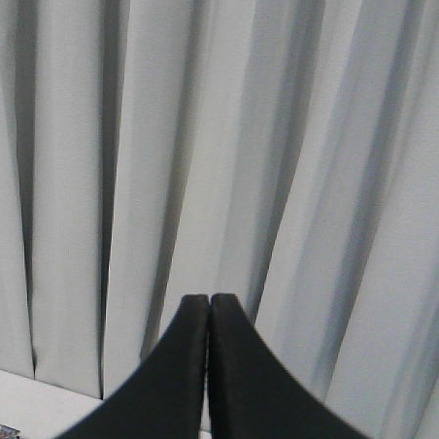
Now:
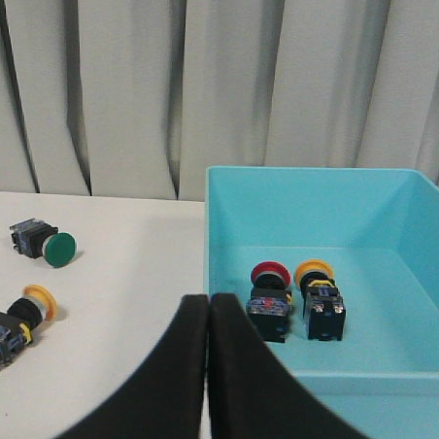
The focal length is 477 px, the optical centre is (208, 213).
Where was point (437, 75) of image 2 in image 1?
out of view
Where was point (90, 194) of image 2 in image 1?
hidden
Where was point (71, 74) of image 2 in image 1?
[153, 316]
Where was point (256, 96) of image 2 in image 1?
[318, 365]
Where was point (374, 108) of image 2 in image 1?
[432, 406]
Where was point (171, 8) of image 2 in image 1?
[250, 286]
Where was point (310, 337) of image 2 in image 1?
out of view
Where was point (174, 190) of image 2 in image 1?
hidden
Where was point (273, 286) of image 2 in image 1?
out of view
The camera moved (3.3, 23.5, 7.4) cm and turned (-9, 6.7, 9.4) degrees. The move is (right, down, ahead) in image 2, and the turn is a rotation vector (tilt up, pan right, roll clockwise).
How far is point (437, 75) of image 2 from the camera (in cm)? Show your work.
Match in image 1: out of view, so can't triangulate
Depth by eye ≈ 57.3 cm
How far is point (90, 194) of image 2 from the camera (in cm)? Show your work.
Match in image 1: hidden, so can't triangulate
Depth by eye ≈ 70.6 cm
